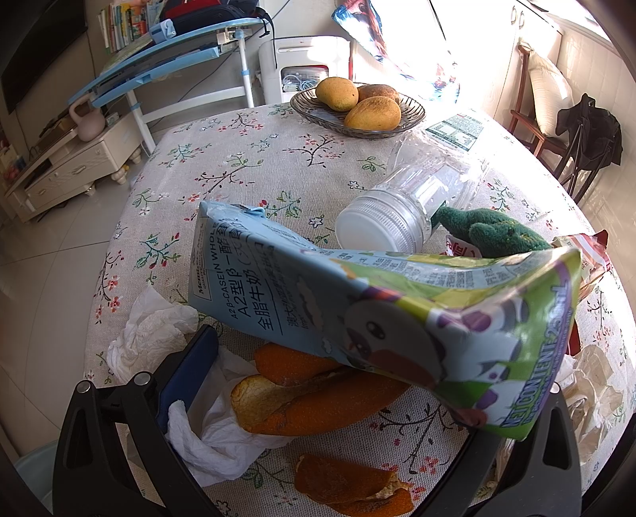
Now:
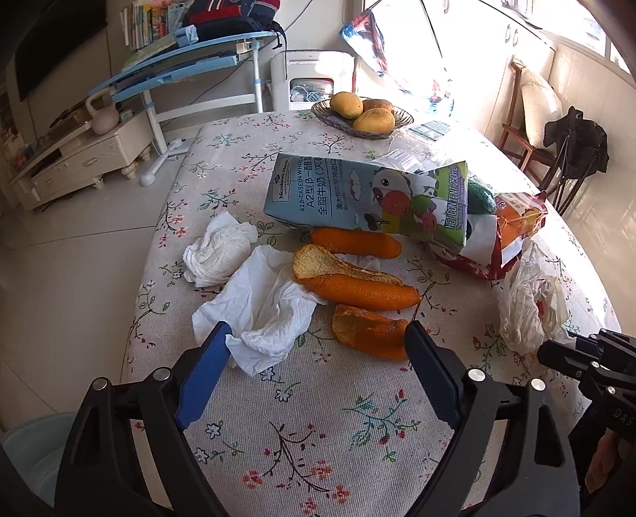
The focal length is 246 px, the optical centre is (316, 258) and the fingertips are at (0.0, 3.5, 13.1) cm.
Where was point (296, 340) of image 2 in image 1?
[249, 481]
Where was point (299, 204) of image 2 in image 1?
[227, 307]
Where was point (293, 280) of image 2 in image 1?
[234, 417]
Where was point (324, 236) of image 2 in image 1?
[273, 365]
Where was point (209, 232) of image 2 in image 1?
[133, 320]
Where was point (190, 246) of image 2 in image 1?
[115, 341]
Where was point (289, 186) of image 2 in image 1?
[206, 277]
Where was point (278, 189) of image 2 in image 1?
[196, 278]
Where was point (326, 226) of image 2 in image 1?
[278, 344]
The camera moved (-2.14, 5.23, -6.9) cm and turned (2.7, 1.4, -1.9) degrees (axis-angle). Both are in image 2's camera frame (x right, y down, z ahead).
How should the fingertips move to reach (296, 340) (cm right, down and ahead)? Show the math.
In image 1: (249, 481)
Lens distortion: too large to triangulate
Depth by eye: about 13.3 cm
Right of the camera: about -1.1 cm
Down from the camera: about 4.6 cm
Offset = (right, down, depth) - fingertips = (-1.1, 4.6, 13.3) - (0.0, 3.5, 13.1) = (-1.1, 1.1, 0.2) cm
Between the fingers? maybe
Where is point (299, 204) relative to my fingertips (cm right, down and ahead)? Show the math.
In image 1: (227, 307)
Lens distortion: small
Without the rotation = (227, 307) rotated by (-2.7, -1.4, 1.9) degrees = (217, 317)
Shift in y = 317 - 204 = 113 px
Pixels from centre = 317 - 258 = 59 px
Depth = (focal length * move down - pixels from centre * move ahead) / shift = (246 * 5.23 - 59 * (-6.9)) / 113 = (1286.58 - (-407.1)) / 113 = 1693.68 / 113 = 15.0 cm
Right of the camera = (x - centre x) * depth / focal length = (299 - 316) * 15.0 / 246 = -1.0 cm
Down from the camera = (y - centre y) * depth / focal length = (204 - 258) * 15.0 / 246 = -3.3 cm
Offset = (right, down, depth) - fingertips = (-1.0, -3.3, 15.0) - (0.0, 3.5, 13.1) = (-1.0, -6.8, 1.9) cm
Between the fingers? no
